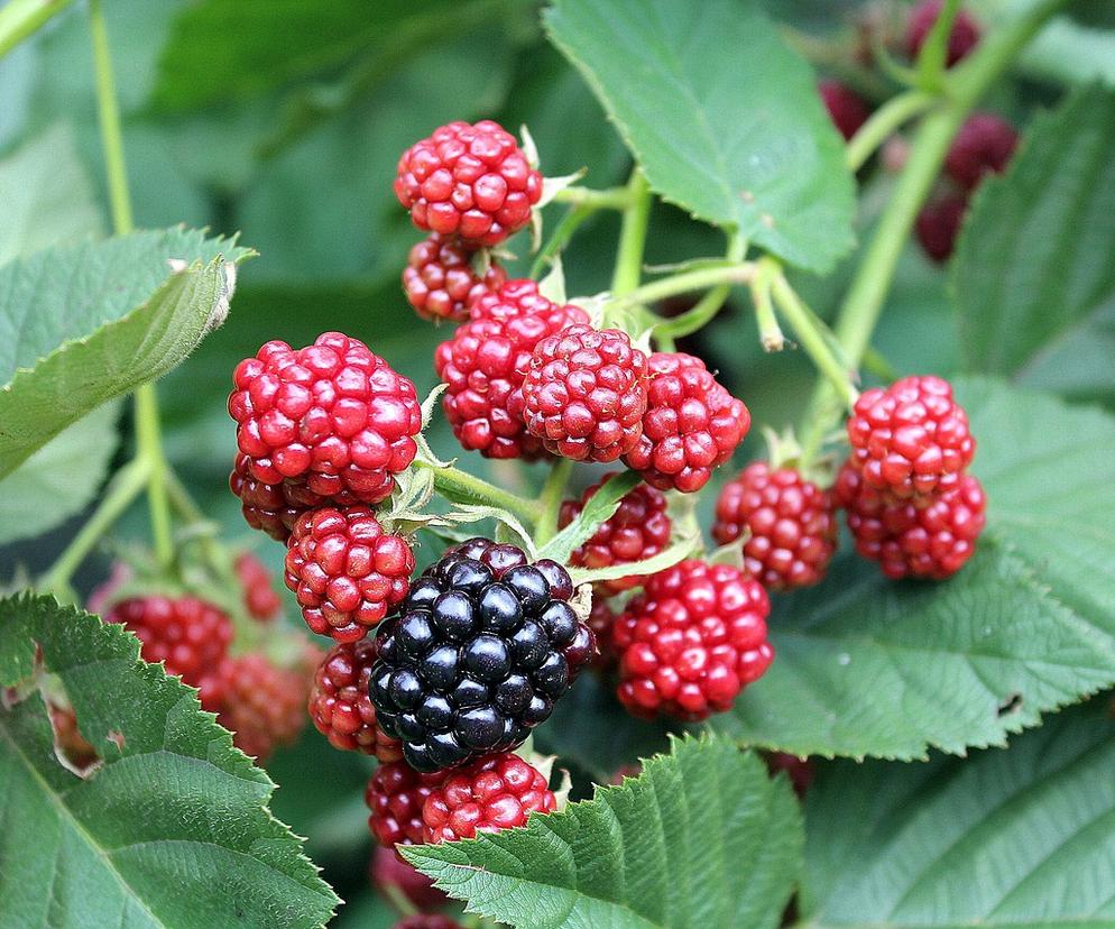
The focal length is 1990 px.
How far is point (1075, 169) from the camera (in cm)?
26.8
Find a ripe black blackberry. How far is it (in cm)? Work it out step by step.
Position in the image: (477, 655)
Endpoints: (403, 752), (551, 561)
Size in the image = sqrt((551 - 403)**2 + (752 - 561)**2) = 242 px
True size ~ 2.2 cm
Depth = focal length * true size / size in the image = 1990 * 2.2 / 242 = 18.1 cm
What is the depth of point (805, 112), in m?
0.24
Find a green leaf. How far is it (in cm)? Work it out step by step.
Position in the image: (591, 516)
Endpoints: (551, 558), (635, 471)
Size in the image = sqrt((635 - 551)**2 + (558 - 471)**2) = 121 px
True size ~ 1.1 cm
Depth = focal length * true size / size in the image = 1990 * 1.1 / 121 = 18.1 cm
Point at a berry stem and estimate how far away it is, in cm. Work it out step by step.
Position in the image: (811, 334)
Endpoints: (763, 259), (854, 403)
Size in the image = sqrt((854 - 763)**2 + (403 - 259)**2) = 170 px
True size ~ 1.9 cm
Depth = focal length * true size / size in the image = 1990 * 1.9 / 170 = 22.2 cm
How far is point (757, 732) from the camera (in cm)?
21.2
